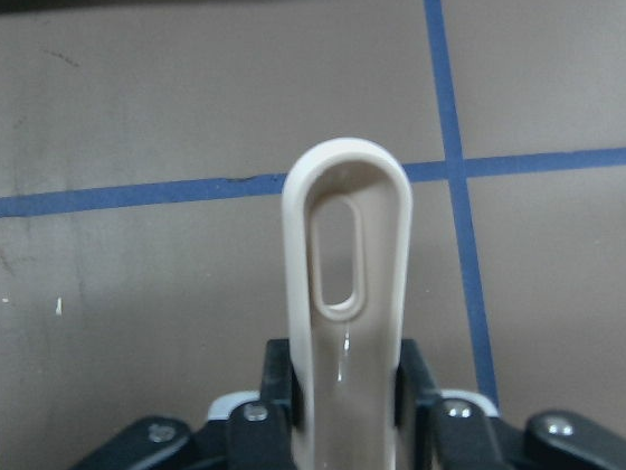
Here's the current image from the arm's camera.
The 3D distance between the spot at (21, 199) and the spot at (265, 65) comes to 13.2 centimetres.
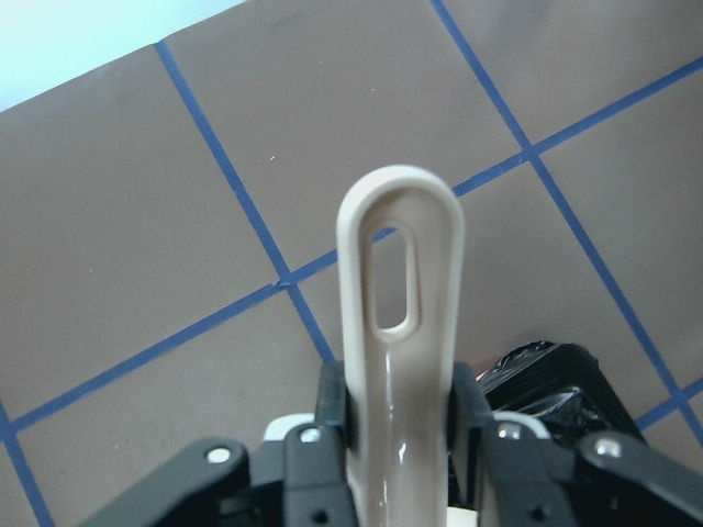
The 3D distance between the spot at (670, 303) and the spot at (626, 499) comes to 39.6 centimetres.
